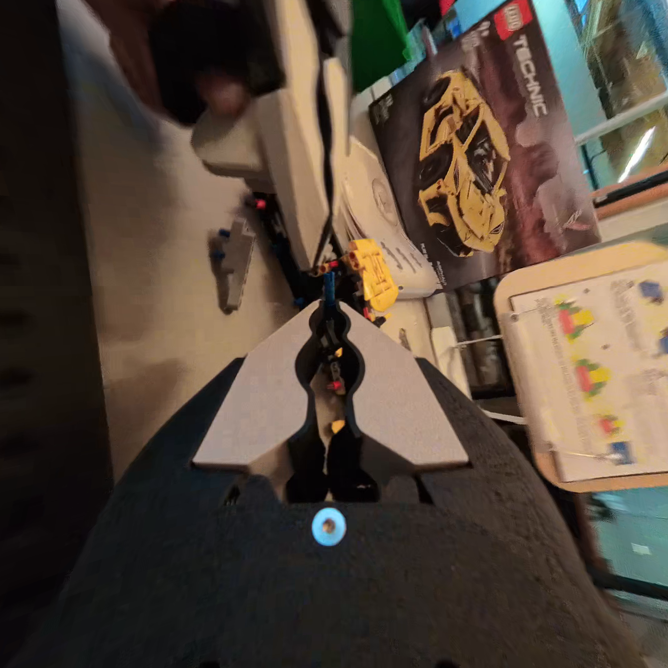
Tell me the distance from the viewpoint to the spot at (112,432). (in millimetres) 127 mm.
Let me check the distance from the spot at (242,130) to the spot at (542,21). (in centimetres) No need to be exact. Looks like 529 cm.
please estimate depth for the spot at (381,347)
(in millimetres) 100 mm or so.
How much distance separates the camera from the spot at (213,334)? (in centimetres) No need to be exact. It's about 18 cm away.
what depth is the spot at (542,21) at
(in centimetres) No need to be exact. Approximately 323 cm.
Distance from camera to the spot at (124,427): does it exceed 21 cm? No
